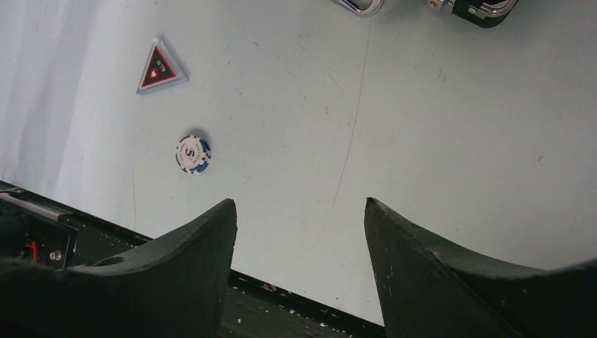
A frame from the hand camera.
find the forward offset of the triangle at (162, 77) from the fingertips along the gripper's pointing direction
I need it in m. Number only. 0.230
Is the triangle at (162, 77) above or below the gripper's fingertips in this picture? above
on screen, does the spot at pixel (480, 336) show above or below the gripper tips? below
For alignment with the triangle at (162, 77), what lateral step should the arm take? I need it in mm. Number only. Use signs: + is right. -163
